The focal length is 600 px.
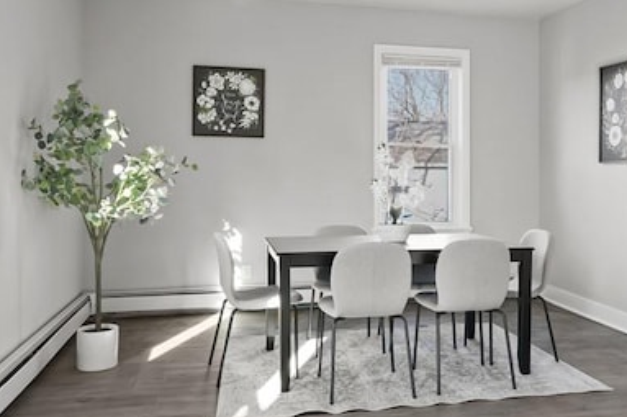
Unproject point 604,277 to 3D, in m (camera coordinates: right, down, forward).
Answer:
(2.50, 0.59, 4.95)

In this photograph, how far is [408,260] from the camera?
10.9ft

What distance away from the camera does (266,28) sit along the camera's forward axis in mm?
5563

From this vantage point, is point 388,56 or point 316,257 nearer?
point 316,257

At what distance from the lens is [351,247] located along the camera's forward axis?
10.7ft

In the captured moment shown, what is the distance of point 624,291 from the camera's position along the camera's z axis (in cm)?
468

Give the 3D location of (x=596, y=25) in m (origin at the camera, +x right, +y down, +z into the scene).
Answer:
(2.50, -1.62, 5.04)

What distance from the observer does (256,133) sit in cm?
560

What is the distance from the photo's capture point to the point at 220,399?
3377 mm

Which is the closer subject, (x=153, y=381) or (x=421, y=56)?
(x=153, y=381)

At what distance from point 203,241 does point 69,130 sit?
1.90m

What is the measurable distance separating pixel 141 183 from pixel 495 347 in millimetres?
2659

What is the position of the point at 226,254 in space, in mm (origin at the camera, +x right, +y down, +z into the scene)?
(-519, 277, 3751)

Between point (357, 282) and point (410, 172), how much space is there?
280 cm

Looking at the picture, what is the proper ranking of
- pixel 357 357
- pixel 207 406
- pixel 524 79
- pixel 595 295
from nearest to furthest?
pixel 207 406
pixel 357 357
pixel 595 295
pixel 524 79

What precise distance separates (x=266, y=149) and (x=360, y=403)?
293cm

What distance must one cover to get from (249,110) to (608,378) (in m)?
3.69

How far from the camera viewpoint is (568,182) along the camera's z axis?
554cm

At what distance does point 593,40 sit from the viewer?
509cm

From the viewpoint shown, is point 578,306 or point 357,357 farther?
point 578,306

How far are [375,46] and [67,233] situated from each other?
3.15m

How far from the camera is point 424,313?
540cm

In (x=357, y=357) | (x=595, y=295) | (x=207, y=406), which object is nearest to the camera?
(x=207, y=406)
